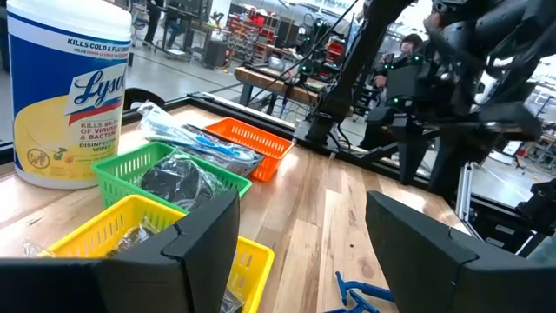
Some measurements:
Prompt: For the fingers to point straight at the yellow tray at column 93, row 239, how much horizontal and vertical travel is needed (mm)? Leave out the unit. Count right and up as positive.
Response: [-169, -89]

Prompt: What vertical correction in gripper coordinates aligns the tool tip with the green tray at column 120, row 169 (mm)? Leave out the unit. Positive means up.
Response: -73

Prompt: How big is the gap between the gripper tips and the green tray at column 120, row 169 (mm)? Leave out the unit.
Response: 307

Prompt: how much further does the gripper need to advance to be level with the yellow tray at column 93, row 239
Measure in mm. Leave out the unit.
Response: 102

